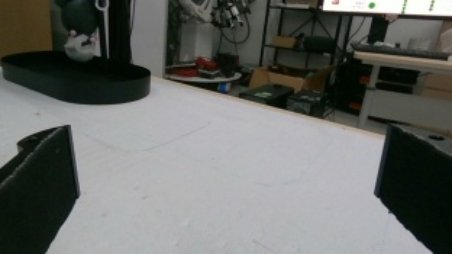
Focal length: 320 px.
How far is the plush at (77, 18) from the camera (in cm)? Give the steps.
Physical span ≈ 6.0 cm
Opposite edges: (62, 22), (98, 14)
Span in pixels = √((98 - 62)² + (22 - 14)²) = 37 px
Depth = focal length × physical span / span in pixels = 320 × 6.0 / 37 = 51.9 cm
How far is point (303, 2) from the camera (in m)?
3.00
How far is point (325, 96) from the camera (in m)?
1.84
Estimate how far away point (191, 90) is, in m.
0.54
